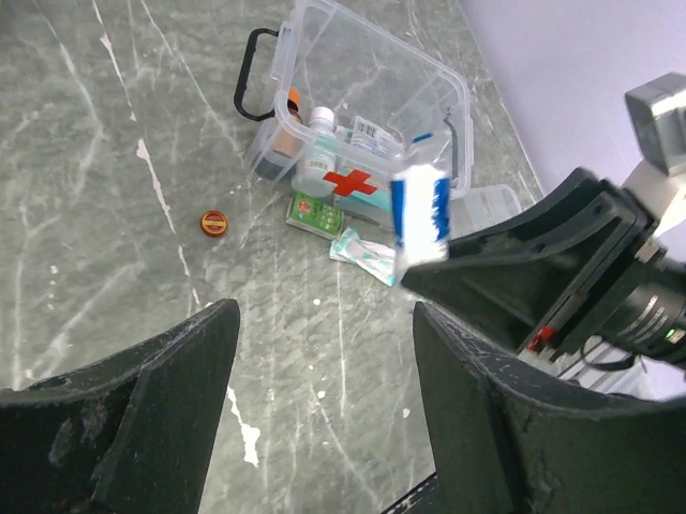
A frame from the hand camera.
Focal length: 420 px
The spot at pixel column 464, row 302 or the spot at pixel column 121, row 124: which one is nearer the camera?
spot at pixel column 464, row 302
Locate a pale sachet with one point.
column 362, row 255
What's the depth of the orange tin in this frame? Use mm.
412
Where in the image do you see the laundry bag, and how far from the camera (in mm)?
not visible
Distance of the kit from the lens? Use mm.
556
